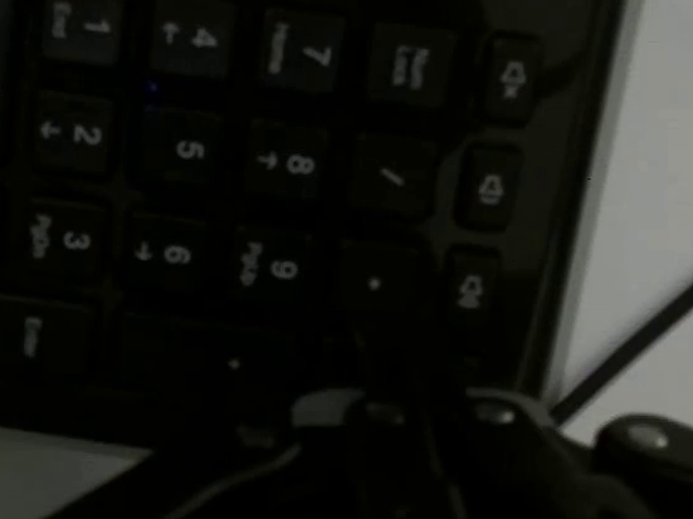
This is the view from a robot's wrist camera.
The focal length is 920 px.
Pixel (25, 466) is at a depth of 7.3 inches.
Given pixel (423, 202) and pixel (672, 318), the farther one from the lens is pixel (672, 318).
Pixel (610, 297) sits 8.0 inches from the camera.
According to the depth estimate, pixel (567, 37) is 6.6 inches from the camera.
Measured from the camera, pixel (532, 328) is 7.0 inches away.
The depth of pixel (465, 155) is 6.6 inches.
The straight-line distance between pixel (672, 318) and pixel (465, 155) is 2.7 inches.
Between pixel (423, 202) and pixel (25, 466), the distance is 3.9 inches.
